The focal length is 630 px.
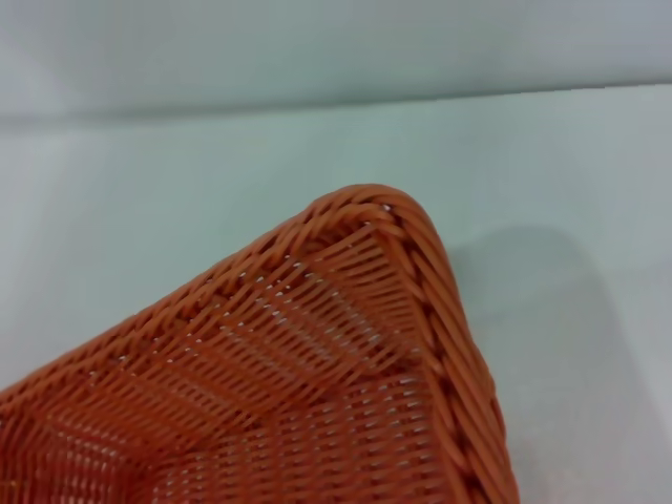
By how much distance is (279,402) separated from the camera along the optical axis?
1.131ft

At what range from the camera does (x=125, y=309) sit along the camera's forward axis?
0.489m

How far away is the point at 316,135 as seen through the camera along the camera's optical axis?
0.479 metres

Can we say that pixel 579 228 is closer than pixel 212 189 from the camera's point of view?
Yes

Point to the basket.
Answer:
(314,345)

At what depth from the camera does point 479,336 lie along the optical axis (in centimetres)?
34.8

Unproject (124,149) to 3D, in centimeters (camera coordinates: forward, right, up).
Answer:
(57.9, -19.8, 9.4)

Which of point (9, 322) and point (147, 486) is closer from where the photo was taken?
point (147, 486)

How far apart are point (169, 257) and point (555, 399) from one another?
0.303m

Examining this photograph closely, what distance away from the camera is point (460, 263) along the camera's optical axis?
37.5cm

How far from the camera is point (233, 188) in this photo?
493 mm

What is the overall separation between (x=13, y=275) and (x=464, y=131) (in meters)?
0.414

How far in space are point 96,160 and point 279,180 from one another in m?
0.217

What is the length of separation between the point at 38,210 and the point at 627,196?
503 mm

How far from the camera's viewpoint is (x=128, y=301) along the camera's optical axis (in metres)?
0.491

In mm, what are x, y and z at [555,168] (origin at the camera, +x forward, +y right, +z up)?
(375, 125, 50)

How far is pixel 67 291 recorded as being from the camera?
1.730 ft
